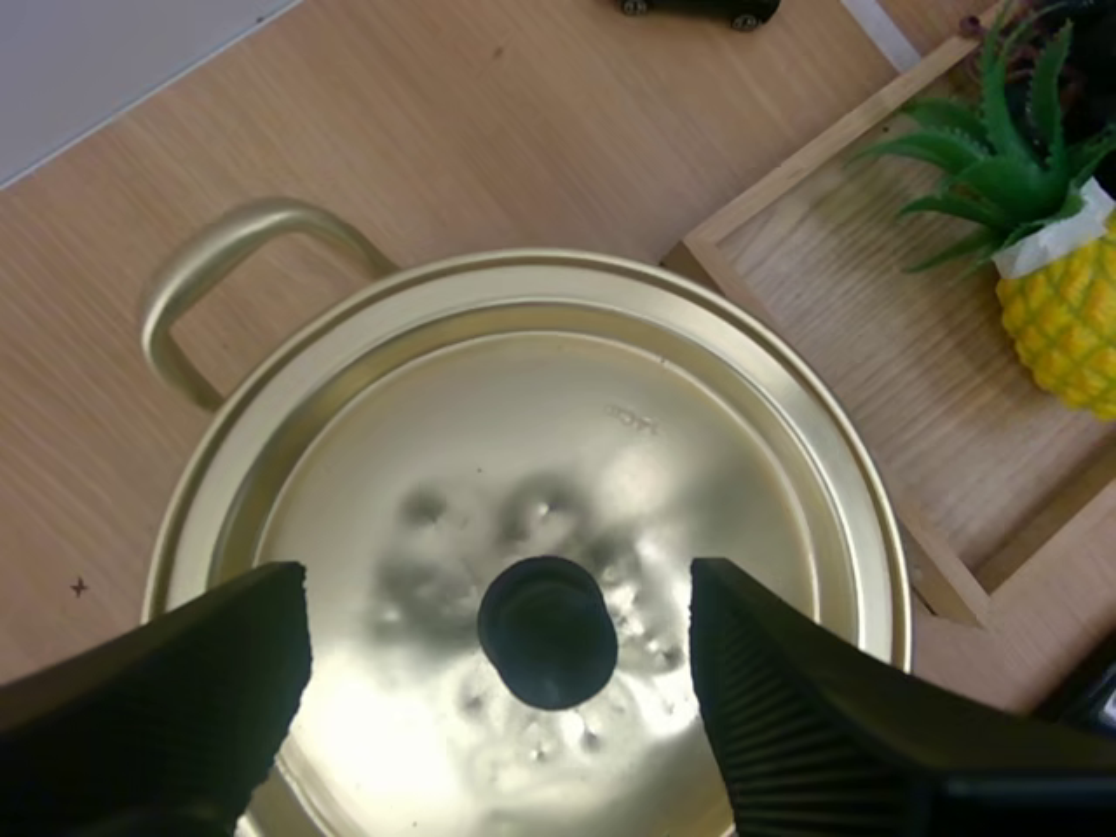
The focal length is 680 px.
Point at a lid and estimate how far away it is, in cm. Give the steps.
Position in the image: (485, 414)
Opposite edges: (161, 544), (897, 544)
Size in pixels = 897 − 161 = 736 px
Actual size ≈ 16.8 cm
Distance = focal length × actual size / size in pixels = 680 × 16.8 / 736 = 15.5 cm
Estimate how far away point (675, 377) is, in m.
0.17
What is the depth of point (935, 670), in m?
0.24
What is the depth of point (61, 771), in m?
0.06
